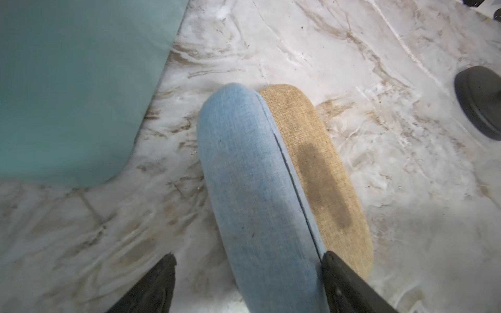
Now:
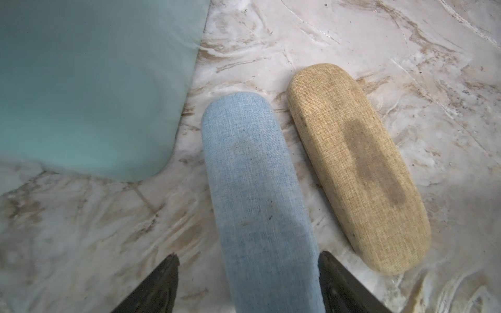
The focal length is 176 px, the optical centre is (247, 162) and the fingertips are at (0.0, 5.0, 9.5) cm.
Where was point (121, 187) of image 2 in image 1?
[64, 193]
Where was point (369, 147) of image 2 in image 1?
[320, 171]
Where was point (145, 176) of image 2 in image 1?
[95, 182]
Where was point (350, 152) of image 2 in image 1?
[302, 177]
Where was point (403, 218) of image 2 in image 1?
[348, 242]
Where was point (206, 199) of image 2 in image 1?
[164, 211]
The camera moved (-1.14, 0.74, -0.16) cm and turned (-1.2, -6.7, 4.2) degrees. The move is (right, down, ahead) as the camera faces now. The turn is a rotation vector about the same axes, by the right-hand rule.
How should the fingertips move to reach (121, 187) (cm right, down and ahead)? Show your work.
Match in image 1: (64, 193)
Lens distortion: small
Without the rotation = (64, 193) rotated by (1.2, 6.7, -4.2) degrees = (105, 197)
Shift in x = 105 - 121 = -16 px
Pixels from centre = 105 - 247 = -142 px
Depth = (focal length · move right - pixels from centre · move ahead) / shift = (176 · (-1.14) - (-142) · (-0.16)) / (-16) = (-200.64 - 22.72) / (-16) = -223.36 / (-16) = 14.0 cm
Right of the camera = (x - centre x) · depth / focal length = (121 - 247) · 14.0 / 176 = -10.0 cm
Down from the camera = (y - centre y) · depth / focal length = (187 - 162) · 14.0 / 176 = 2.0 cm
Offset = (right, down, depth) - fingertips = (-10.0, 2.0, 14.0) - (0.0, 5.0, 9.5) = (-10.0, -3.0, 4.5) cm
Would the fingertips close on that exact spot? no
